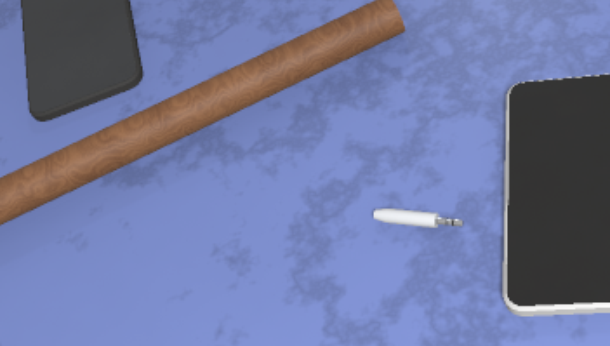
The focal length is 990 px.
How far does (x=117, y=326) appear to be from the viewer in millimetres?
540

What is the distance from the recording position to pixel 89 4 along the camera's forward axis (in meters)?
0.704

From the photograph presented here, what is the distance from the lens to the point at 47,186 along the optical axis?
1.946 feet

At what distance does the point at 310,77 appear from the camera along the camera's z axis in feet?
2.003

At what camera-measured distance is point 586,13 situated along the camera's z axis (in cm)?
57.5

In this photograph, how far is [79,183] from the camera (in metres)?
0.598

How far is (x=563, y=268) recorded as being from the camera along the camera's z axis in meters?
0.469

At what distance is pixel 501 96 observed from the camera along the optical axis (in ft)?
1.825

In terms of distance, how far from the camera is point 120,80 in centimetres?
64.7
